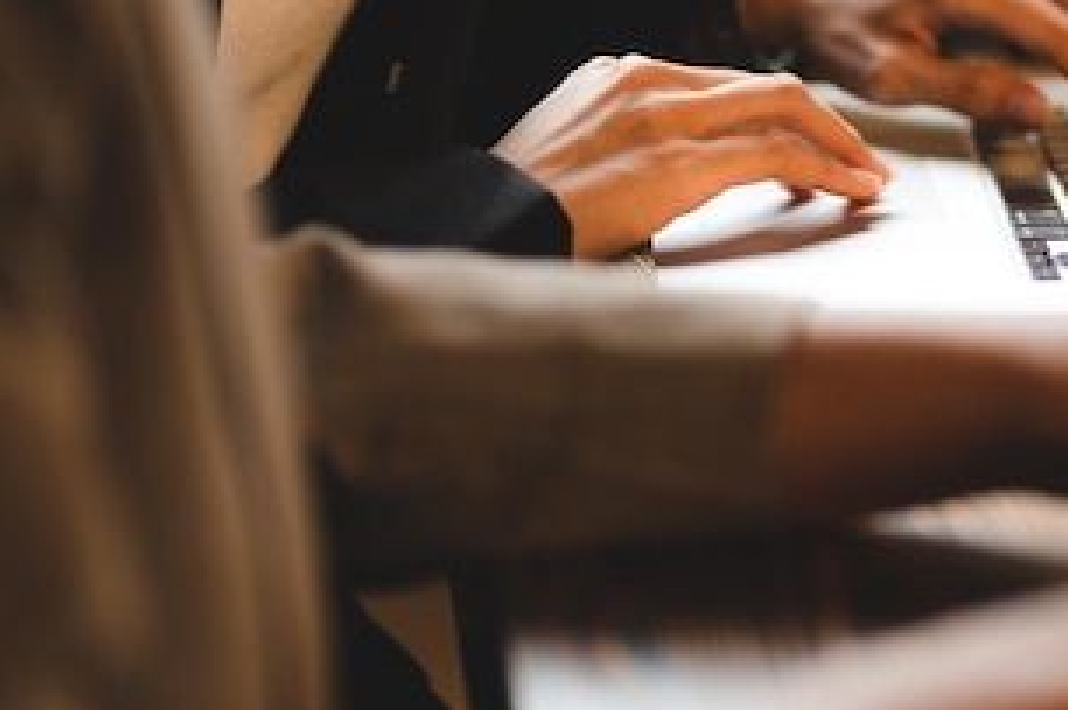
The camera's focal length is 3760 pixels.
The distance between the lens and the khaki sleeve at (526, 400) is 0.768 m.
